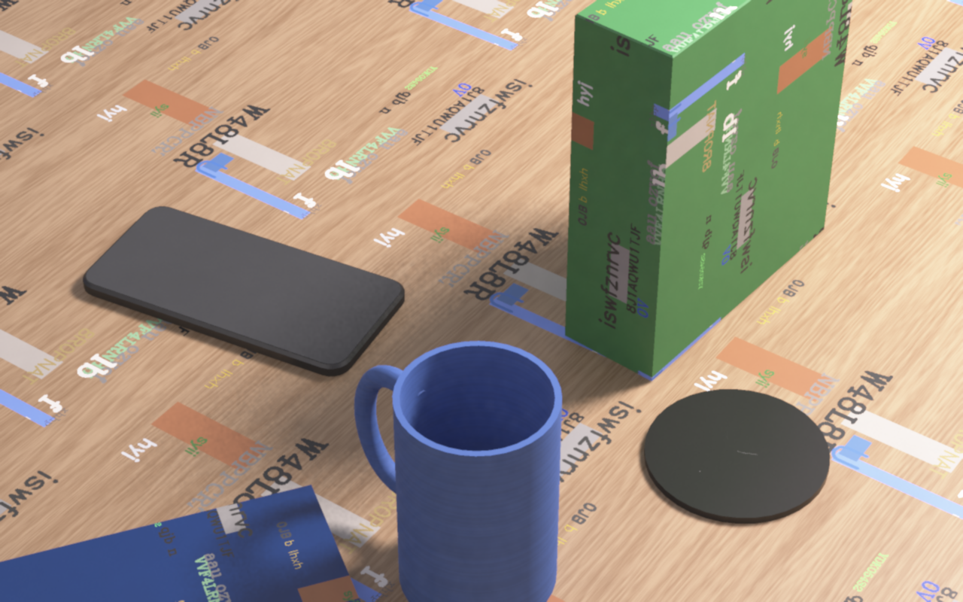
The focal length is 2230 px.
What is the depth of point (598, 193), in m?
1.066
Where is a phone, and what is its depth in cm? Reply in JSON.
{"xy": [246, 290], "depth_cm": 115.5}
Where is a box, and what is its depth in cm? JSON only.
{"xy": [694, 162], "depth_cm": 104.7}
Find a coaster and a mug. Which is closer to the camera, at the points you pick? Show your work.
Coaster: at (736, 456), depth ~ 106.6 cm
Mug: at (470, 497), depth ~ 93.3 cm
Compare the depths: 93.3 < 106.6
Closer: mug
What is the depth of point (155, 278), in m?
1.162
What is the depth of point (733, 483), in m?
1.052
